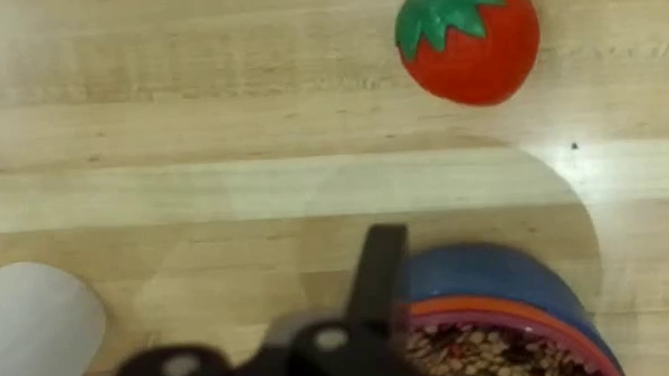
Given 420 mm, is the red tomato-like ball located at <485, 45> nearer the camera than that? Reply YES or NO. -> YES
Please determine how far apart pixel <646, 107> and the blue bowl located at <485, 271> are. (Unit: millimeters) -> 83 mm
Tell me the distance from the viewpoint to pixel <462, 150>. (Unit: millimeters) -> 300 mm
